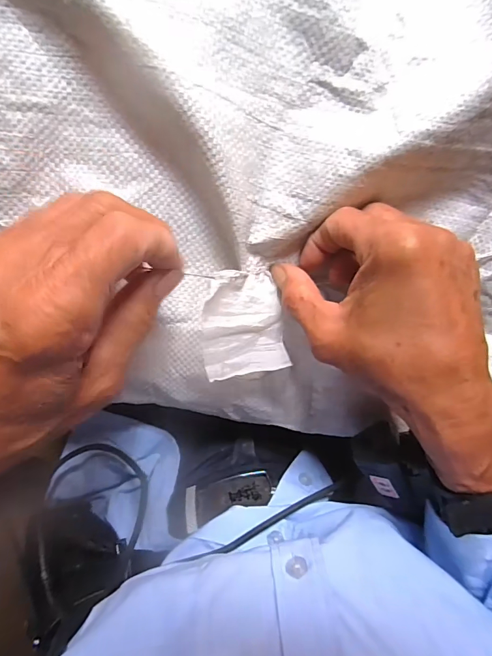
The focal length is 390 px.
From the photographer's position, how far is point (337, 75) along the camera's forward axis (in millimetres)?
214

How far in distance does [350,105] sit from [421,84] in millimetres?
38

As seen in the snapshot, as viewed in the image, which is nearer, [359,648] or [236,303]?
[359,648]

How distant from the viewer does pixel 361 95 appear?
0.22 meters

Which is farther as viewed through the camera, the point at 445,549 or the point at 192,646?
the point at 445,549

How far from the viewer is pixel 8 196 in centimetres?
21.3

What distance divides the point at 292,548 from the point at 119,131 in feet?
0.83

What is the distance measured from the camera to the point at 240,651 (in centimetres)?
18.4

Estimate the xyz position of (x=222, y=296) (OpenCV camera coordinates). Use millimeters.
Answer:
(-14, -19, 231)

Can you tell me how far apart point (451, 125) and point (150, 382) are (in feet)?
0.78

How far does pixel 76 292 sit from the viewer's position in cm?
14.3

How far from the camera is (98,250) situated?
14.7 centimetres

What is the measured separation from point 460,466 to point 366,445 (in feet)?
0.21

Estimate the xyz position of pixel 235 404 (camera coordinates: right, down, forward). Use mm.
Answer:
(-7, 56, 282)

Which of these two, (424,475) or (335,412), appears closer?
(424,475)

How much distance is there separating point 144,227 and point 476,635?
0.27 metres

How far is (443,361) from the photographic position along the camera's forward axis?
0.19 m

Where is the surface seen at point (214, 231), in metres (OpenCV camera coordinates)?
(-0.020, -0.061, 0.243)

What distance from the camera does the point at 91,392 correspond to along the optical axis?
0.565 ft

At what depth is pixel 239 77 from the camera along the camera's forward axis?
0.21 meters

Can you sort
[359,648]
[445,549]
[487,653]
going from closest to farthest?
[359,648] → [487,653] → [445,549]

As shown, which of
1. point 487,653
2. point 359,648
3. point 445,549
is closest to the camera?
point 359,648

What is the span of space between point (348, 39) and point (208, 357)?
0.621 feet
